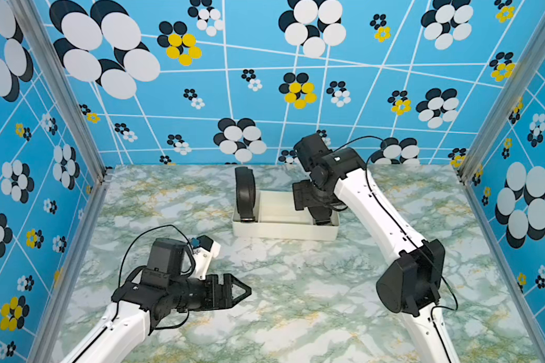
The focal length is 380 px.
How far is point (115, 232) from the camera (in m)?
1.08
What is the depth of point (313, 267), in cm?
101.2
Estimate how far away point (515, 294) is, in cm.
101.2
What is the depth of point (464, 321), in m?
0.92
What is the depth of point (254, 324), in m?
0.92
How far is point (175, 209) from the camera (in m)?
1.14
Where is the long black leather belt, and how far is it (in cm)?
(246, 183), 97.0 cm
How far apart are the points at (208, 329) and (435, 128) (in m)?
0.86
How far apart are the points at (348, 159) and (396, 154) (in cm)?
58.0
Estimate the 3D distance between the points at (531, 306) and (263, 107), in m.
0.88
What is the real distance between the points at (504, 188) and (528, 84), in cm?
28.1
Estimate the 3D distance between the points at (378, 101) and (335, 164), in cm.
46.7
